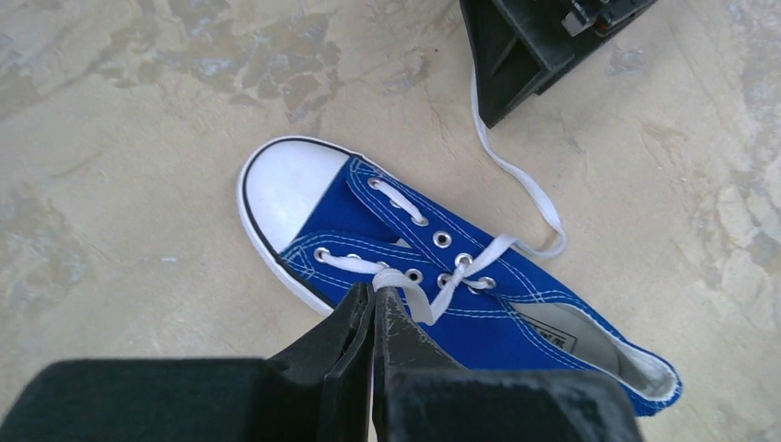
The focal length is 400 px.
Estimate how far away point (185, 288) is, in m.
0.245
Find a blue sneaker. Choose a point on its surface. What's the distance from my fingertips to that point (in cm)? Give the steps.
Where the fingertips would meet: at (375, 291), depth ≈ 14.8 cm
Blue sneaker: at (340, 226), depth ≈ 21.9 cm
Ahead = object depth − fingertip depth = 21.9 − 14.8 = 7.1 cm
Right of the fingertips ≈ -2.3 cm
Down from the fingertips ≈ -2.4 cm
Distance = √(ahead² + right² + down²) = √(7.1² + (-2.3)² + (-2.4)²) = 7.8 cm
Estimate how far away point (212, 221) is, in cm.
25.6
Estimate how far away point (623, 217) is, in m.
0.273
